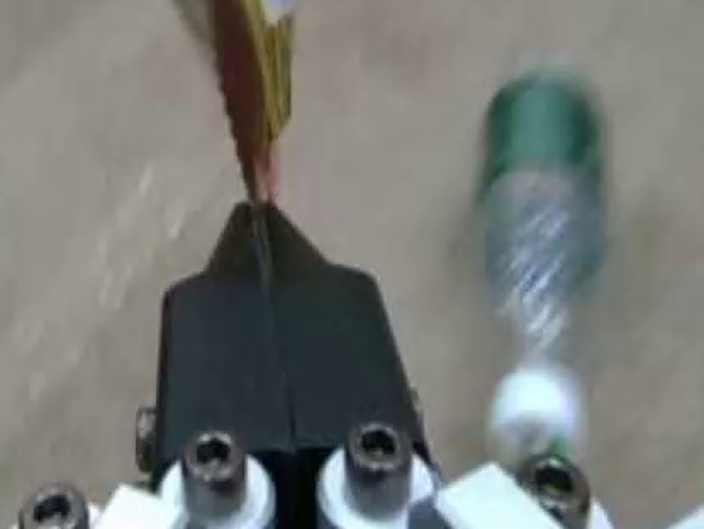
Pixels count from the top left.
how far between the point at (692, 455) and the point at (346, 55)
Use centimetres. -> Around 28 centimetres, point to point.
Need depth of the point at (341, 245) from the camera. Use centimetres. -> The camera is 44 centimetres from the point at (341, 245).
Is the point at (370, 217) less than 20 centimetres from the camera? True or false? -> False
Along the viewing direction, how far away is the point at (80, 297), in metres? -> Estimated at 0.41 metres.
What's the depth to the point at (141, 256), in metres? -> Roughly 0.43 metres.
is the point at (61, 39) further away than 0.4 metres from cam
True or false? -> True
